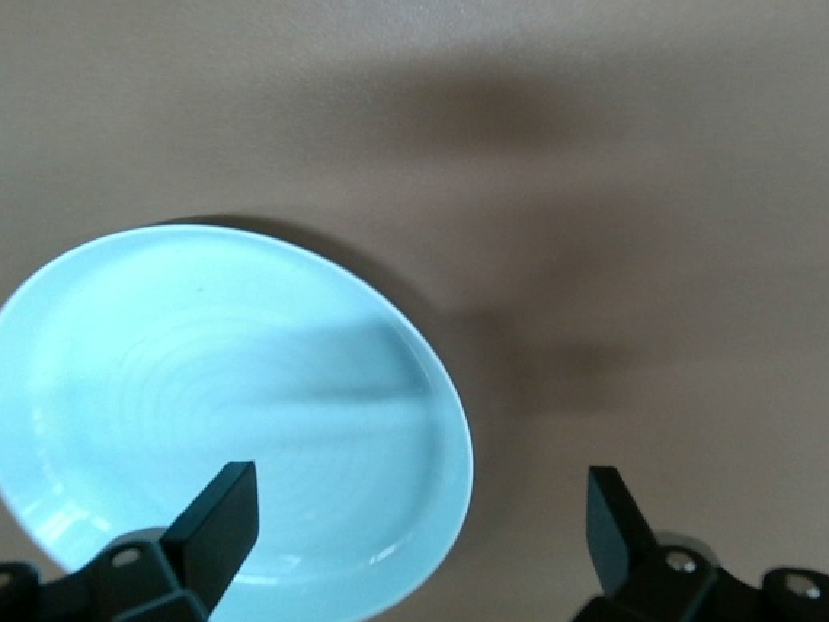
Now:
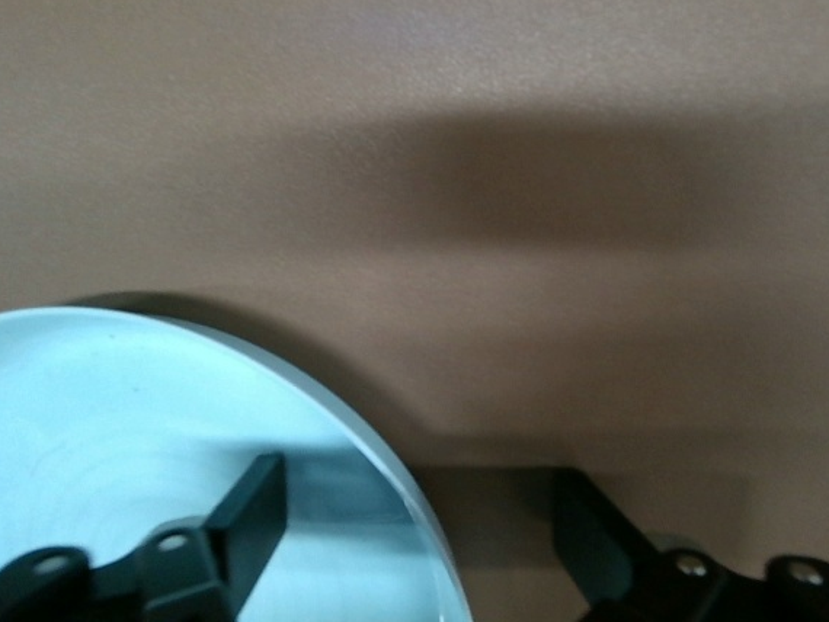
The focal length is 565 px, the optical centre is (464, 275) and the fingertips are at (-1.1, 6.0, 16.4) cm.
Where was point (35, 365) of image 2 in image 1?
[119, 279]
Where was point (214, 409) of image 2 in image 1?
[266, 299]
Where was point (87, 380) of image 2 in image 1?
[162, 286]
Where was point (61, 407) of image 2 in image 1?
[142, 310]
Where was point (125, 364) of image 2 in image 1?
[190, 270]
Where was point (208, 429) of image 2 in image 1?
[262, 315]
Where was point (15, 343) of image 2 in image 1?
[104, 263]
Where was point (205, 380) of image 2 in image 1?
[257, 278]
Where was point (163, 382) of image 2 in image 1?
[224, 282]
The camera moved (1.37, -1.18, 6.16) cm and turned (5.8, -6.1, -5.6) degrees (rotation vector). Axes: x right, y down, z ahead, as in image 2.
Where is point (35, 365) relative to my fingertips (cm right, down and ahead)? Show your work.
Match in image 1: (119, 279)
Lens distortion: small
Corrected for the turn = (119, 279) rotated by (-5.8, 6.1, 5.6) degrees = (194, 305)
Shift in x = 194 - 35 = 159 px
Pixels from centre = 194 - 464 = -270 px
Depth = (focal length * move right - pixels from centre * move ahead) / shift = (565 * 1.37 - (-270) * 6.16) / 159 = (774.05 - (-1663.2)) / 159 = 2437.25 / 159 = 15.3 cm
Right of the camera ~ -11.8 cm
Down from the camera ~ 2.5 cm
From the fingertips = (right, down, depth) - fingertips = (-11.8, 2.5, 15.3) - (-1.1, 6.0, 16.4) = (-10.7, -3.5, -1.1) cm
Would closing now pinch that exact spot? no
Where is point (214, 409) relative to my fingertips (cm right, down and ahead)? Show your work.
Match in image 1: (266, 299)
Lens distortion: small
Corrected for the turn = (266, 299) rotated by (-5.8, 6.1, 5.6) degrees = (326, 339)
Shift in x = 326 - 214 = 112 px
Pixels from centre = 326 - 464 = -138 px
Depth = (focal length * move right - pixels from centre * move ahead) / shift = (565 * 1.37 - (-138) * 6.16) / 112 = (774.05 - (-850.08)) / 112 = 1624.13 / 112 = 14.5 cm
Right of the camera = (x - centre x) * depth / focal length = (214 - 464) * 14.5 / 565 = -6.4 cm
Down from the camera = (y - centre y) * depth / focal length = (409 - 275) * 14.5 / 565 = 3.4 cm
From the fingertips = (right, down, depth) - fingertips = (-6.4, 3.4, 14.5) - (-1.1, 6.0, 16.4) = (-5.3, -2.6, -1.9) cm
Would closing now pinch that exact spot? no
